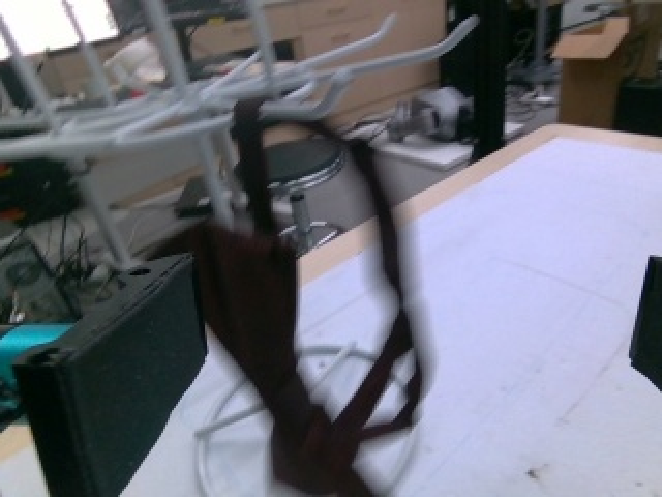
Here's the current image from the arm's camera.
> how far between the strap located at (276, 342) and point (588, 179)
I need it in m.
0.508
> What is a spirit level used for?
It is used to check whether a surface is perfectly horizontal or vertical.
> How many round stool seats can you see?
Just one.
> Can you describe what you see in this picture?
A blurry dark brown strappy item hangs from a white wire rack over a pale tabletop, with a cluttered workroom behind it.
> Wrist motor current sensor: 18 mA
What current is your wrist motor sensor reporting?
18 mA.
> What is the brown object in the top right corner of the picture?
It is an open cardboard box.
